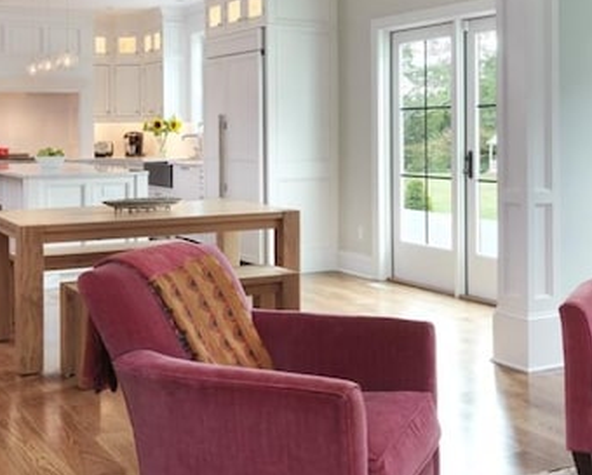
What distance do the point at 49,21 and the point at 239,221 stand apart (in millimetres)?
6312

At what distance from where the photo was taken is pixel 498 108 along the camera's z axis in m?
4.79

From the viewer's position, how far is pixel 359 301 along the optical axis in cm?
648

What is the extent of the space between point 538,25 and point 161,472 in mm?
3217

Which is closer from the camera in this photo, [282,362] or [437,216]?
[282,362]

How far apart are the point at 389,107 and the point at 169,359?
5.12 metres

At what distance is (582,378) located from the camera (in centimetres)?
299

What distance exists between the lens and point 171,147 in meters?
10.9

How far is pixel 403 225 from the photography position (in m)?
7.24

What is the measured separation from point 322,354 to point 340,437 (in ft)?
2.38

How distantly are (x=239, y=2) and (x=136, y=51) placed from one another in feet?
11.1

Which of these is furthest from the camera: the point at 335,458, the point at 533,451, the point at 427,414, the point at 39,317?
the point at 39,317

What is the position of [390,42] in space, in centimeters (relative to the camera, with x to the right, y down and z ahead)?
(76, -155, 713)

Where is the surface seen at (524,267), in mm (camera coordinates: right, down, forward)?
(1196, 154, 4731)

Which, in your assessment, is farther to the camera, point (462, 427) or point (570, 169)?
point (570, 169)

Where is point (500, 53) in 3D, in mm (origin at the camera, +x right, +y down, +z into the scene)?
(1087, -978, 4725)

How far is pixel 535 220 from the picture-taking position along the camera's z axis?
470 cm

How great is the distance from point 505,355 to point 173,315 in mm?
2776

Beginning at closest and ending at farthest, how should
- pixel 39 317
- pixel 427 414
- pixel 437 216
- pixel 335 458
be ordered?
pixel 335 458 → pixel 427 414 → pixel 39 317 → pixel 437 216

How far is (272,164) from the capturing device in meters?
7.52

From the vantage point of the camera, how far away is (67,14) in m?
10.3

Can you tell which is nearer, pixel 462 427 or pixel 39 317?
pixel 462 427

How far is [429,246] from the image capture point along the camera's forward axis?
22.8 feet
